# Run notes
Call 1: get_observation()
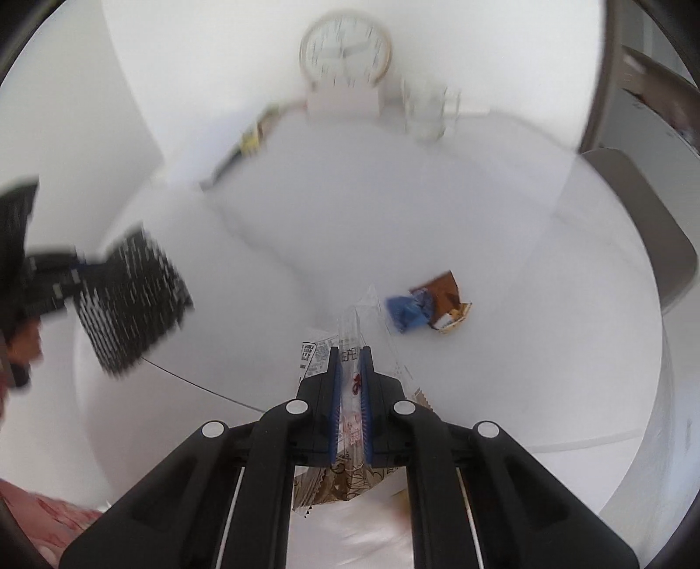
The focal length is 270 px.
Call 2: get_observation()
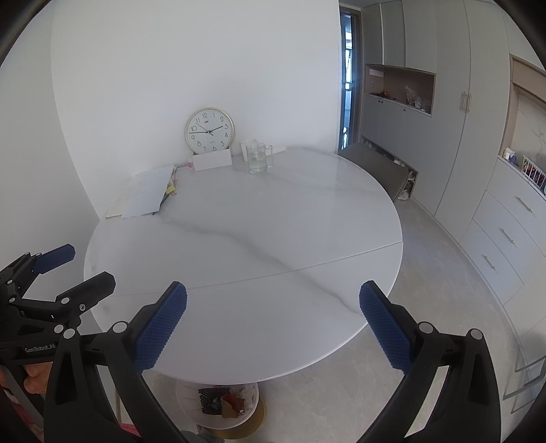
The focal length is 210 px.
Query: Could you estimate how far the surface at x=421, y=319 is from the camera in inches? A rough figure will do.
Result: 40
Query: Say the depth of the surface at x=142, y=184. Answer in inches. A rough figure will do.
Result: 33
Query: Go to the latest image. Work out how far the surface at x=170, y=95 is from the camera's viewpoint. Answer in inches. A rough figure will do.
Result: 32
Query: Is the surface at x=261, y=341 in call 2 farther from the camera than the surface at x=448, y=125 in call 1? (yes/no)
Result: no
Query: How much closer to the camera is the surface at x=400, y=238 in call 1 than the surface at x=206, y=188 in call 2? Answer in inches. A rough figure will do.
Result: 19
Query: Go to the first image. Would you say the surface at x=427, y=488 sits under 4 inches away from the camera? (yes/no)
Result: yes
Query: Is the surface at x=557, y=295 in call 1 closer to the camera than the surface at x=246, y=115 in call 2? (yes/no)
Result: yes
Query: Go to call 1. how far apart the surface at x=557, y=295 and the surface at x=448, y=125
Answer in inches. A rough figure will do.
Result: 16
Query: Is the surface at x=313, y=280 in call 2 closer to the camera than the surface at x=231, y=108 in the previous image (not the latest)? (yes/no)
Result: yes
